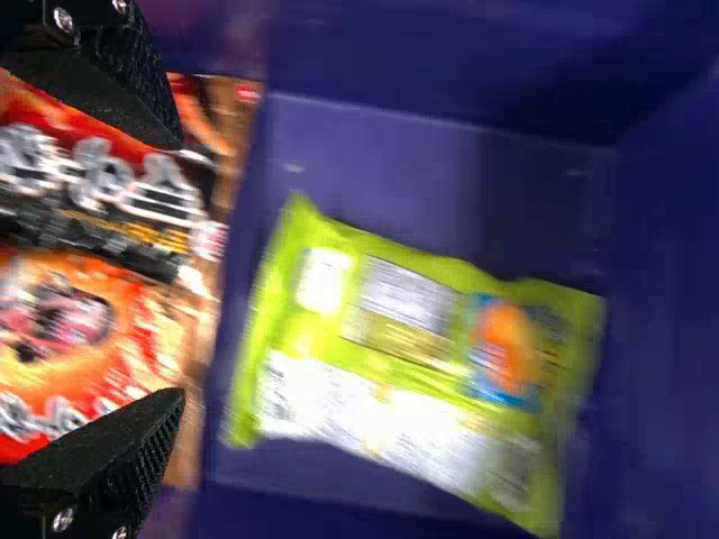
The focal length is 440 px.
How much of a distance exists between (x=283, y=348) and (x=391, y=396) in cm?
7.4

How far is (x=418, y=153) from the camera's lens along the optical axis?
0.36m

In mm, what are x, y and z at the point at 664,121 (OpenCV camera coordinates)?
(202, -98, 296)

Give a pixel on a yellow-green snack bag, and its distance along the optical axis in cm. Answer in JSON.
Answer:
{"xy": [416, 361], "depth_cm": 28.2}

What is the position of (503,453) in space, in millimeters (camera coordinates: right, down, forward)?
(91, 122, 287)

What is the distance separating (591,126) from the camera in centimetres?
33.5

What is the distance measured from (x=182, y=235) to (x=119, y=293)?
0.06 metres

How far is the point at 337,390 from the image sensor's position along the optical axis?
27.6 centimetres

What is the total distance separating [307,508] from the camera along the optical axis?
31.6cm

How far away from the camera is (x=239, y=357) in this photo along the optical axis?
0.34 m

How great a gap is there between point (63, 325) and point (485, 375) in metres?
0.27

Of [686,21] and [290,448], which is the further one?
[290,448]

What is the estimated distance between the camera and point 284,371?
275 mm

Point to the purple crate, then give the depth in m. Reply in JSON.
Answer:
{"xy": [393, 145], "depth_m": 0.356}

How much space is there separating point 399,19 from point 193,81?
0.512 ft

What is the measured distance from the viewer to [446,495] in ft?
1.08

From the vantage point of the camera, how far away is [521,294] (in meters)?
0.31
